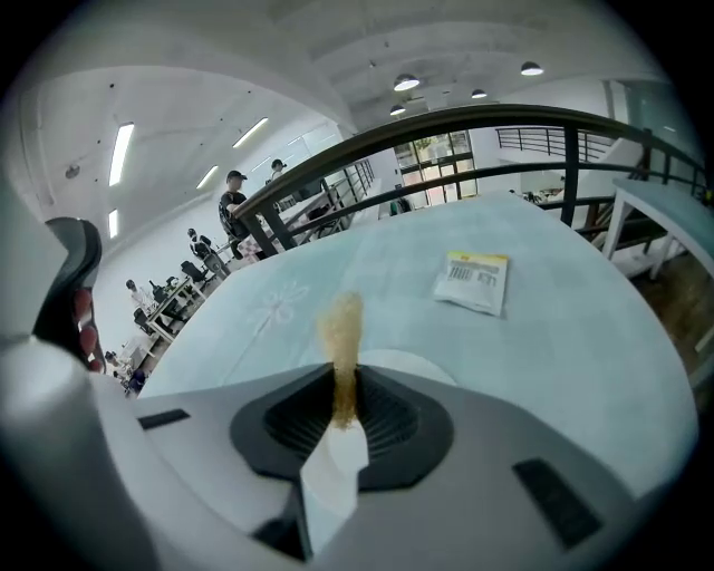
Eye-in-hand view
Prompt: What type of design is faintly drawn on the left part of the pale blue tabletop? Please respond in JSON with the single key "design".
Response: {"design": "flower"}

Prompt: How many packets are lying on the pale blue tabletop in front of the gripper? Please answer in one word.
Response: One

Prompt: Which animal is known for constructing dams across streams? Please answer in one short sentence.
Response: The beaver is known for constructing dams across streams.

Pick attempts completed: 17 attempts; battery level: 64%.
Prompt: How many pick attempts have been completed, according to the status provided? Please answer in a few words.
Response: 17 attempts

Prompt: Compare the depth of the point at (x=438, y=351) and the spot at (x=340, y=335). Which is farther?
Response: The point at (x=438, y=351)

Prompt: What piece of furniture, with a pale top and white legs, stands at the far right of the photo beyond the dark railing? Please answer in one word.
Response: Table

